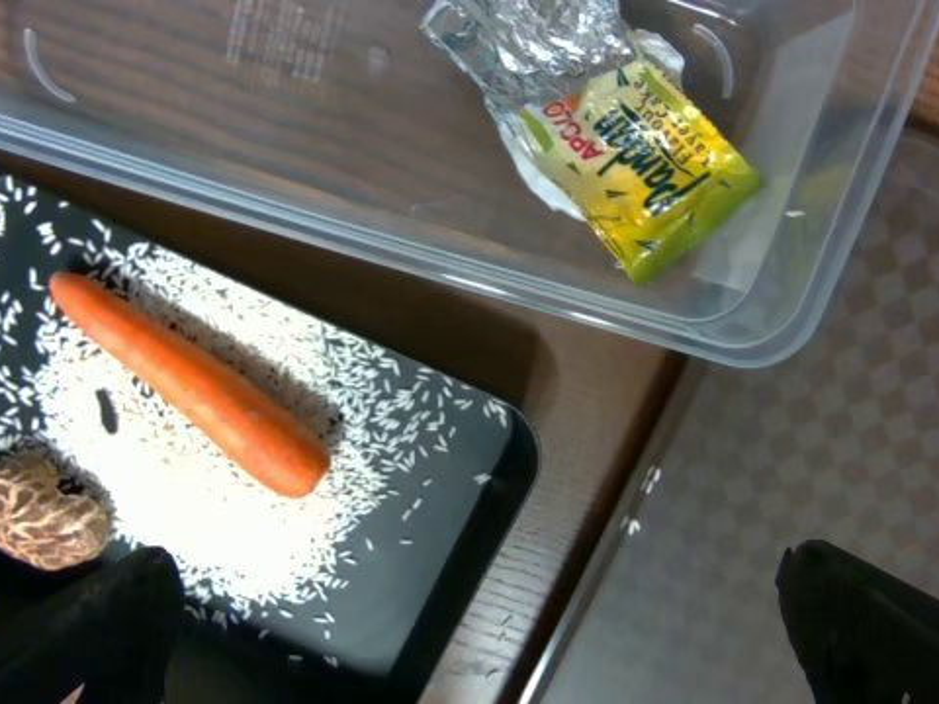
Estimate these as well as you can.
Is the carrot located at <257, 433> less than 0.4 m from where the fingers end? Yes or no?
yes
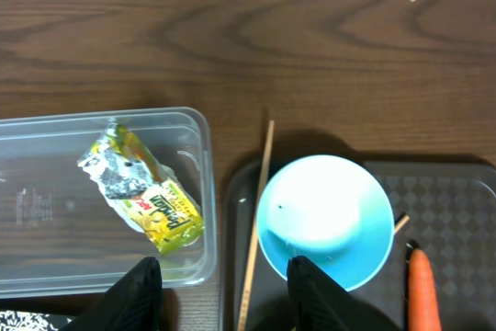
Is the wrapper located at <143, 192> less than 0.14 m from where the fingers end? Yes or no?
no
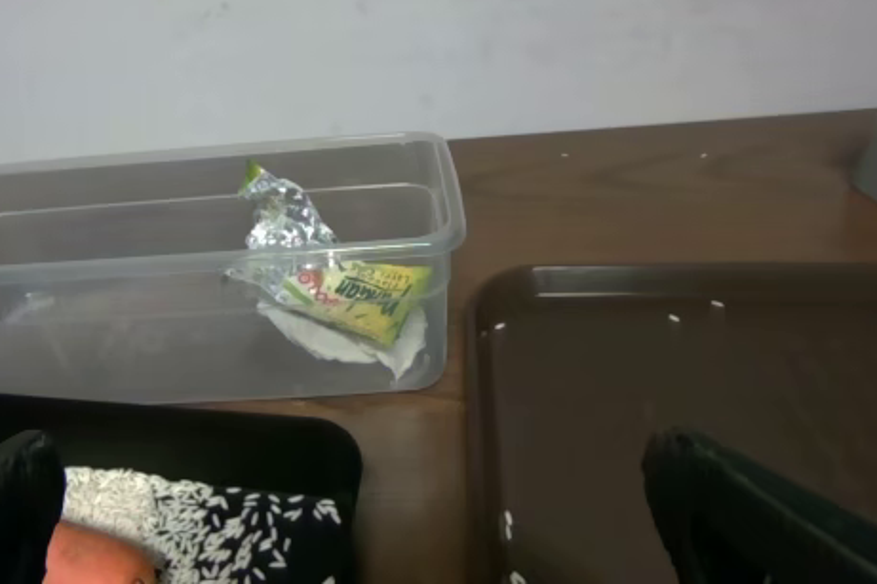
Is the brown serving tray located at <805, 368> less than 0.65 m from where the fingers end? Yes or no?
yes
